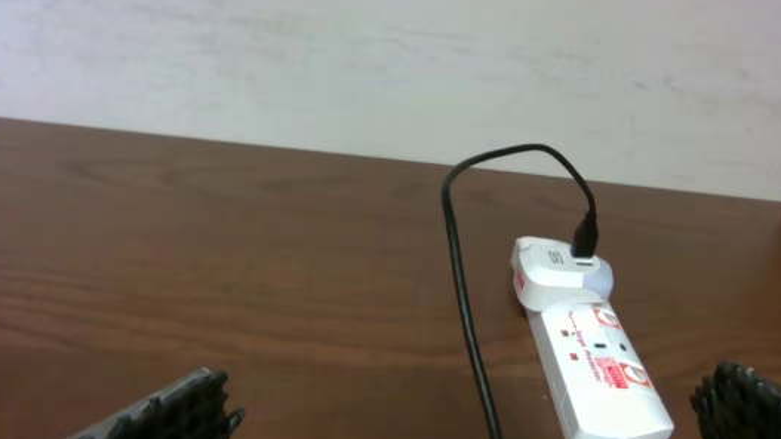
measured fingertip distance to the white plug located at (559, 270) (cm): 26.1
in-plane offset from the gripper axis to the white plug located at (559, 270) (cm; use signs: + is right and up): 7.4, -9.3
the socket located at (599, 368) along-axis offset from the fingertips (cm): 16.9
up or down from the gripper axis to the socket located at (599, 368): down
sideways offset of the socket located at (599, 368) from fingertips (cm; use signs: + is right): 9.0
